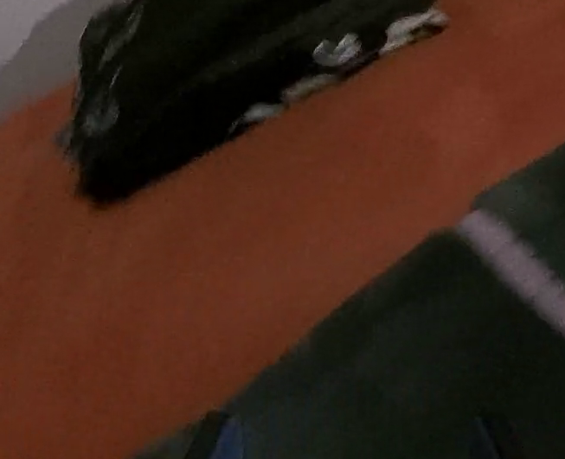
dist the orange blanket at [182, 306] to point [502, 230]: 20.9 centimetres.
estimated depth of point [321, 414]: 21.5 centimetres.
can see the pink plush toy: False.
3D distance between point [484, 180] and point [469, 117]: 6.1 centimetres.
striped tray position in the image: Not in the image.
